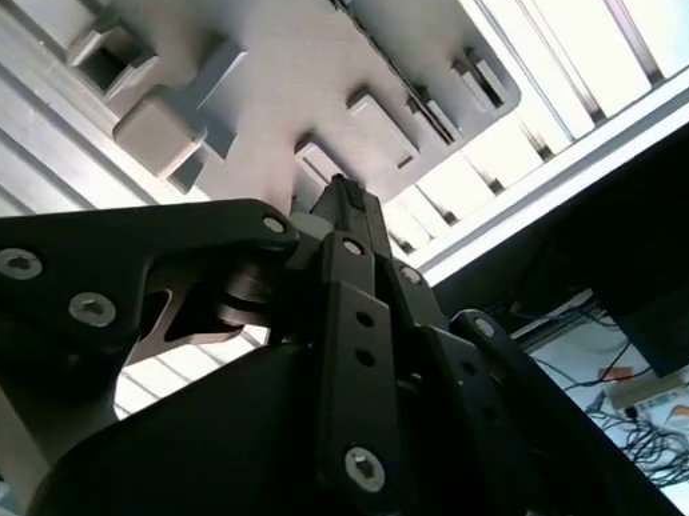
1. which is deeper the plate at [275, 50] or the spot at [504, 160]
The spot at [504, 160].
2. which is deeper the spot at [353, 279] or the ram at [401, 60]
The ram at [401, 60].
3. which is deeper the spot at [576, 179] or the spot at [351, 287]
The spot at [576, 179].
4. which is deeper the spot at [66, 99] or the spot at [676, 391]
The spot at [676, 391].
